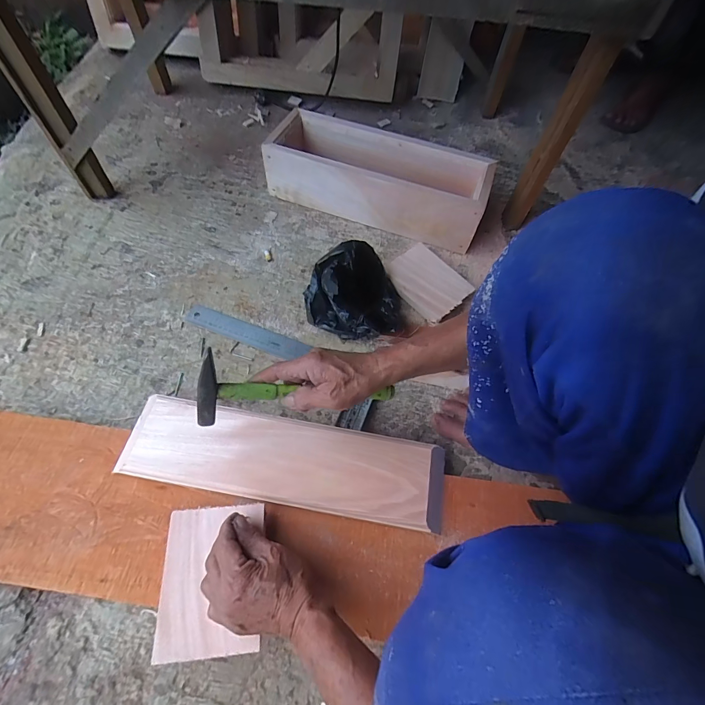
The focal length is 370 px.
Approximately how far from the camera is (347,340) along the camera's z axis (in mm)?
627

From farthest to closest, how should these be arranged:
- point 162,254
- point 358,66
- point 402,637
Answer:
point 358,66, point 162,254, point 402,637

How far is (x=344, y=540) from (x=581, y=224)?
0.423m

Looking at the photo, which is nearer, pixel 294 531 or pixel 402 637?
pixel 402 637

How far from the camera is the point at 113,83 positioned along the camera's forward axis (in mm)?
566

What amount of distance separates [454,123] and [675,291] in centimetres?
97.8

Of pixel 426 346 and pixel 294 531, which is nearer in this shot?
pixel 426 346

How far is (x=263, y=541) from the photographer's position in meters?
0.399

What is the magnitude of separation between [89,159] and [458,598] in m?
0.886

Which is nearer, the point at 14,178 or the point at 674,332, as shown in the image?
the point at 674,332

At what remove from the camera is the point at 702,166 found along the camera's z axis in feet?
3.044

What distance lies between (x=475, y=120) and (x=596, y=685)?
3.794 ft

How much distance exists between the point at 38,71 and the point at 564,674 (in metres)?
0.886

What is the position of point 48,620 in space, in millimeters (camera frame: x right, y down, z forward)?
(-362, 319, 435)

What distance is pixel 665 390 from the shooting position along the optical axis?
214mm

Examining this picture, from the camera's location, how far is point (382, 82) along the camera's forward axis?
2.969 ft

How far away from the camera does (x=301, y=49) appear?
38.26 inches

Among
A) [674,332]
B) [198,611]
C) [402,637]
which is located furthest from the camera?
[198,611]

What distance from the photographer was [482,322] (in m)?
0.305

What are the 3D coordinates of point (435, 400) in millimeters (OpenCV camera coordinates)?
(135, 78, 590)

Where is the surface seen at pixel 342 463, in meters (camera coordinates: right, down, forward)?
(-0.013, 0.146, 0.481)

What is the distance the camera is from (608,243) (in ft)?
0.626

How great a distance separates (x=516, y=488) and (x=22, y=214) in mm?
1000
